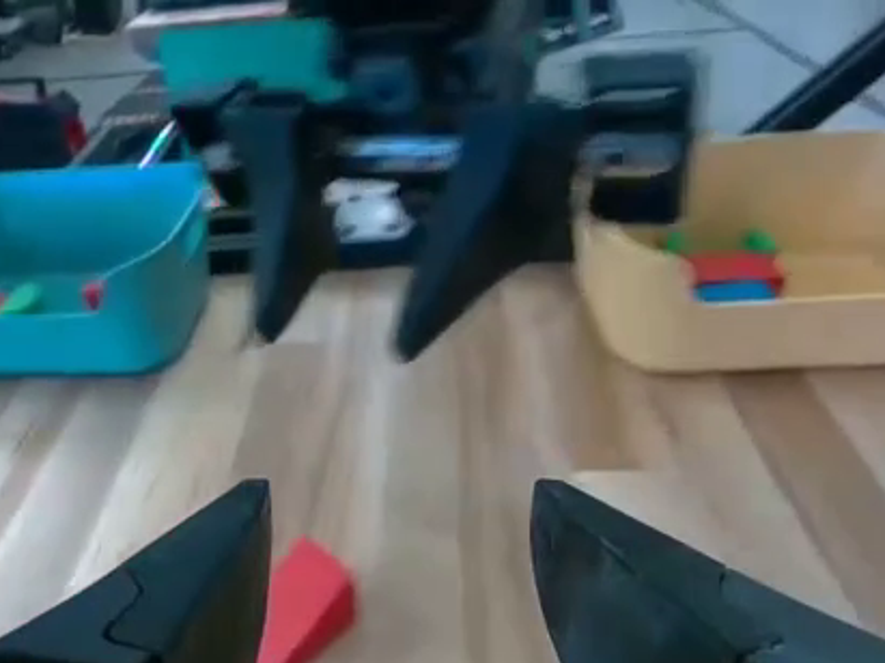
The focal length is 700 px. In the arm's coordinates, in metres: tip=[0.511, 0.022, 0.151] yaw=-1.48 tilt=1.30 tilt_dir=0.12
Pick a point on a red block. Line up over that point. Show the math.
Red block: at (308, 614)
Going straight down, the gripper lands: below the image
Offset right in the image ≈ -0.038 m
Offset up in the image ≈ 0.086 m
Image right, in the arm's axes = (cos(yaw), sin(yaw)) = (cos(-1.48), sin(-1.48)) = (0.091, -0.996)
Image up, in the arm's axes = (-sin(yaw), cos(yaw)) = (0.996, 0.091)
Move = offset right × image right + offset up × image up = -0.038 × (0.091, -0.996) + 0.086 × (0.996, 0.091) = (0.082, 0.046) m
Target = tip + move = (0.511, 0.022) + (0.082, 0.046) = (0.593, 0.068) m
Length of the move = √(0.082² + 0.046²) = 0.094 m
Lined up already (within 0.02 m)? 0.094 ≥ 0.02, so no
